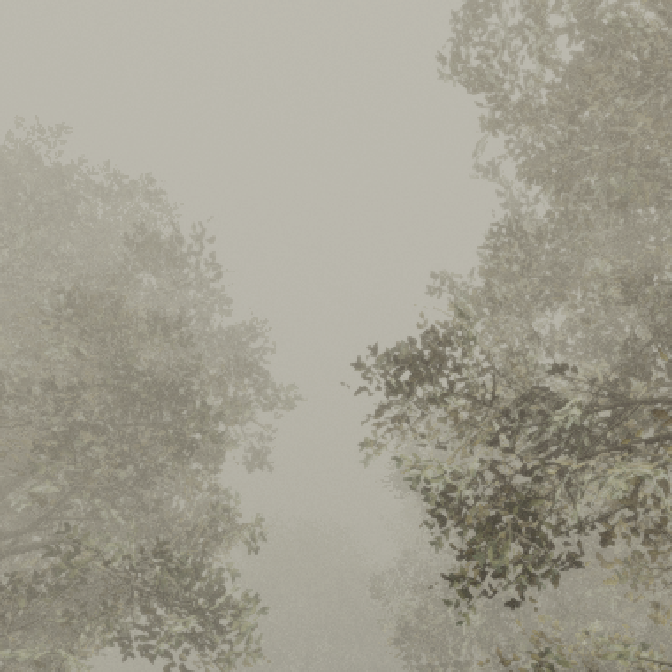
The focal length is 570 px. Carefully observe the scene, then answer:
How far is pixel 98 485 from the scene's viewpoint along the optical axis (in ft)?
34.4

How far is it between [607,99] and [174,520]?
12.0 metres

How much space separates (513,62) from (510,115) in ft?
2.18

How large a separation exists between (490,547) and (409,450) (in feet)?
52.1

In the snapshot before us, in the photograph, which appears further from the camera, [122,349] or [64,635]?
[64,635]

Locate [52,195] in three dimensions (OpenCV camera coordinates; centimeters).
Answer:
(-632, -297, 1423)

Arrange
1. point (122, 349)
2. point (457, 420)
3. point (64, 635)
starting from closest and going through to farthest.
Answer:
point (457, 420) → point (122, 349) → point (64, 635)

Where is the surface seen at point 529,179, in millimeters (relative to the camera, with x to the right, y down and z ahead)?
(2492, -1903, 7386)

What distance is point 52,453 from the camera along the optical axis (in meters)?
9.61

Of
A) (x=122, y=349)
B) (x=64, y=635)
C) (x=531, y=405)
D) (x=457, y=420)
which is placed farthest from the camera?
(x=64, y=635)

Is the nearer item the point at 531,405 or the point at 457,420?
the point at 457,420

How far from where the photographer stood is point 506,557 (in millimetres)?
5495

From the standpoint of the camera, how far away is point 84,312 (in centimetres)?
1040

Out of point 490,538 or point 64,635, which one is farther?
point 64,635

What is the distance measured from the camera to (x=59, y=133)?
1454 cm

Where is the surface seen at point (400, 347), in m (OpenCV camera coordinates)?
(0.81, 0.20, 6.85)

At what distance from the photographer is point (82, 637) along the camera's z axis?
9.44 metres

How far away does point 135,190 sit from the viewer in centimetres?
1385

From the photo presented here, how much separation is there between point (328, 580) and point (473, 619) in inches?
954

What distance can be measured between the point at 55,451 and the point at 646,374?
9.21m
